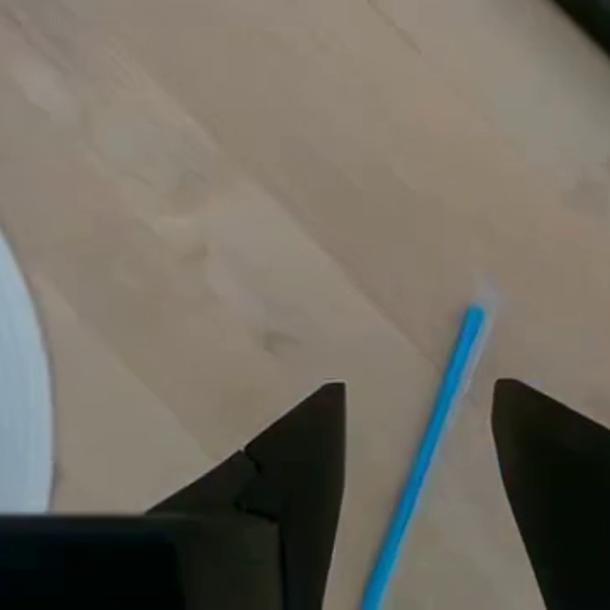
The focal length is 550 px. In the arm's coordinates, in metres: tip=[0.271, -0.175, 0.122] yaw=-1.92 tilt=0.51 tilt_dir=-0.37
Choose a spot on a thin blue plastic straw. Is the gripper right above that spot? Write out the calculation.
Thin blue plastic straw: pixel (434, 424)
Spot straight below the gripper: (386, 396)
Gap right in the picture: about 0.020 m
Gap up in the picture: about -0.012 m
Picture right, in the arm's axes = (cos(yaw), sin(yaw)) = (cos(-1.92), sin(-1.92)) = (-0.342, -0.940)
Picture up, in the arm's axes = (-sin(yaw), cos(yaw)) = (0.940, -0.342)
Move = gap right * picture right + gap up * picture up = 0.020 * (-0.342, -0.940) + (-0.012) * (0.940, -0.342) = (-0.018, -0.015) m
Target = tip + move = (0.271, -0.175) + (-0.018, -0.015) = (0.253, -0.190) m
Distance to move = sqrt((-0.018)^2 + (-0.015)^2) = 0.023 m
Lined up (within 0.02 m)? 0.023 >= 0.02, so no
